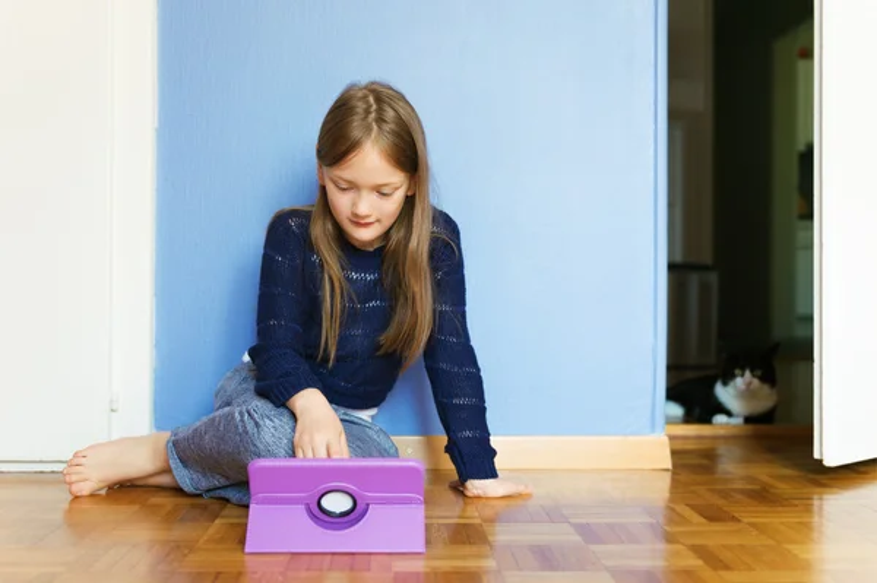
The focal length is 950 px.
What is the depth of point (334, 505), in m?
1.09
